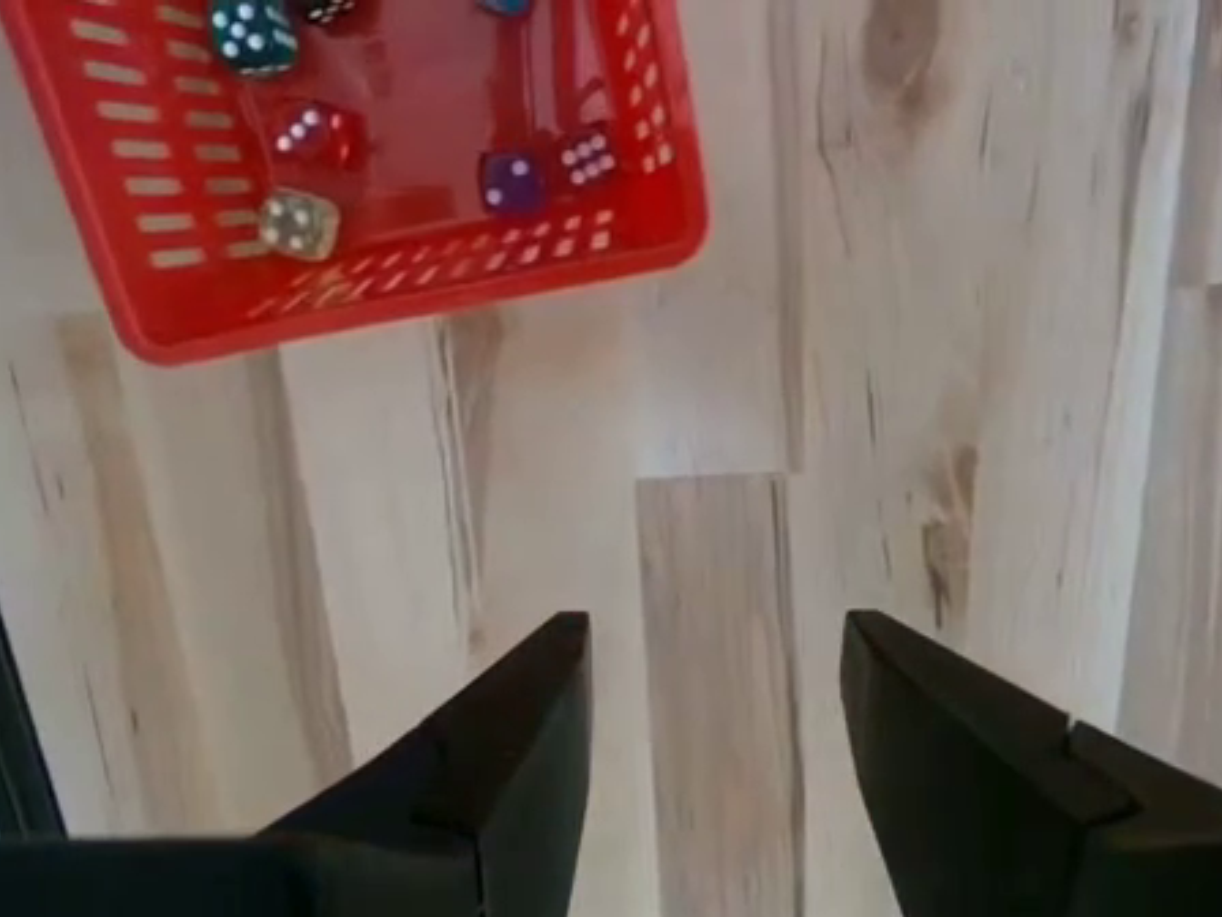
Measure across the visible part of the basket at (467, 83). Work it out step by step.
Real size ~ 11.5 cm
Edges: (64, 181), (702, 181)
Apparent size = 702 - 64 = 638 px
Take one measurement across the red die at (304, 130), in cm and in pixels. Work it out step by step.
Real size ~ 1.9 cm
Edges: (271, 126), (360, 139)
Apparent size = sqrt((360 - 271)**2 + (139 - 126)**2) = 90 px
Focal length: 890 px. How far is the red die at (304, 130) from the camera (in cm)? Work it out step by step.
Distance from the camera = focal length * real size / apparent size = 890 * 1.9 / 90 = 18.8 cm
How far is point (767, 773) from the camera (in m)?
0.26
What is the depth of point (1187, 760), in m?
0.25
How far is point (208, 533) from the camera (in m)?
0.24
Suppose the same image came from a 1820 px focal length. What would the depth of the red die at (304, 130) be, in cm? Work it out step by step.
Distance from the camera = focal length * real size / apparent size = 1820 * 1.9 / 90 = 38.4 cm
